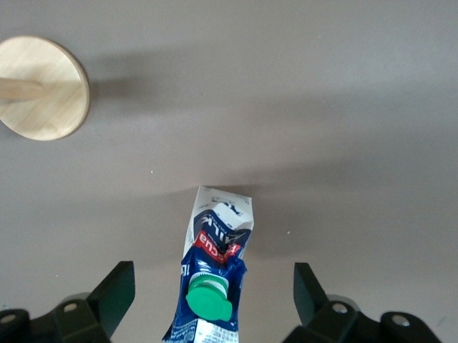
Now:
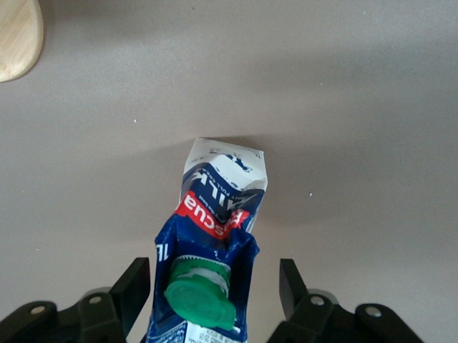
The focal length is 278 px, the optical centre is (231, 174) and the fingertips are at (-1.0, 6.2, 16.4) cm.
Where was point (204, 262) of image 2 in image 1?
[212, 277]
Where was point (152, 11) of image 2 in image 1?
[171, 94]
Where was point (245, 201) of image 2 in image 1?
[238, 238]
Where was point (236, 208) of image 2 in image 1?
[231, 242]
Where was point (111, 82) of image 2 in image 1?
[136, 142]
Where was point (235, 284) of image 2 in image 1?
[230, 292]
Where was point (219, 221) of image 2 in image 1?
[220, 251]
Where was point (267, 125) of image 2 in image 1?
[254, 177]
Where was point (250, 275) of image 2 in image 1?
[240, 286]
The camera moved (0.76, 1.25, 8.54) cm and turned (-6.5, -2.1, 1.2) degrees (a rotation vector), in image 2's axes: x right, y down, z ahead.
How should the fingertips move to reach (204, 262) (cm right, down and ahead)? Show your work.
Match in image 1: (212, 277)
Lens distortion: small
Corrected for the turn = (212, 277) rotated by (6.5, 2.1, -1.2) degrees = (224, 243)
Parallax in x = 224 - 204 = 20 px
Pixels from centre = 224 - 231 = -7 px
Depth = (focal length * move right - pixels from centre * move ahead) / parallax = (278 * 0.76 - (-7) * 8.54) / 20 = (211.28 - (-59.78)) / 20 = 271.06 / 20 = 13.6 cm
Right of the camera = (x - centre x) * depth / focal length = (204 - 231) * 13.6 / 278 = -1.3 cm
Down from the camera = (y - centre y) * depth / focal length = (262 - 174) * 13.6 / 278 = 4.3 cm
Offset = (right, down, depth) - fingertips = (-1.3, 4.3, 13.6) - (-1.0, 6.2, 16.4) = (-0.3, -1.9, -2.8) cm
Between the fingers? no
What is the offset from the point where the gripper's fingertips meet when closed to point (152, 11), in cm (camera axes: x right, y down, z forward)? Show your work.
Match in image 1: (171, 94)
Lens distortion: small
Corrected for the turn = (171, 94) rotated by (6.5, 2.1, -1.2) degrees = (177, 61)
Parallax in y = 61 - 11 = 50 px
Pixels from centre = 61 - 174 = -113 px
Depth = (focal length * move down - pixels from centre * move ahead) / parallax = (278 * 1.25 - (-113) * 8.54) / 50 = (347.5 - (-965.02)) / 50 = 1312.52 / 50 = 26.3 cm
Right of the camera ≈ -7.5 cm
Down from the camera ≈ -15.7 cm
Offset = (right, down, depth) - fingertips = (-7.5, -15.7, 26.3) - (-1.0, 6.2, 16.4) = (-6.5, -21.9, 9.9) cm
Between the fingers? no
